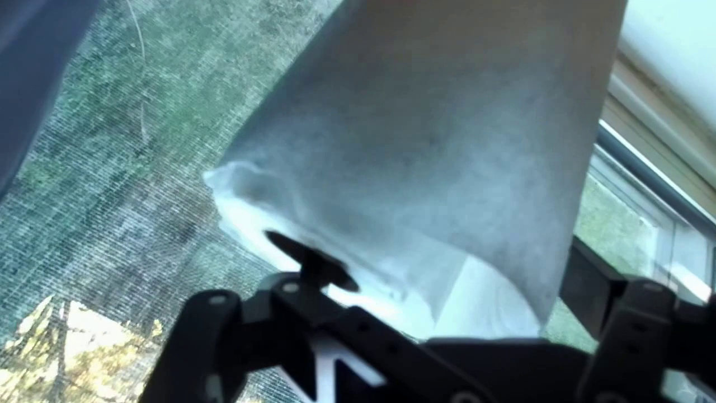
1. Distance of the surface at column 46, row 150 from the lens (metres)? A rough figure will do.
approximately 0.21 metres
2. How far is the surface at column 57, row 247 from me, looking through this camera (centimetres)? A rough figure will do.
approximately 20 centimetres
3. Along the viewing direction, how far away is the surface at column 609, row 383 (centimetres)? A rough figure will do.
approximately 7 centimetres
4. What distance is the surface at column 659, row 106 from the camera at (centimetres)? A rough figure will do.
approximately 33 centimetres
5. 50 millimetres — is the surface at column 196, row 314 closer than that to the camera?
no
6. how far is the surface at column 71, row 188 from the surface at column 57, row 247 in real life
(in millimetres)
approximately 30 millimetres
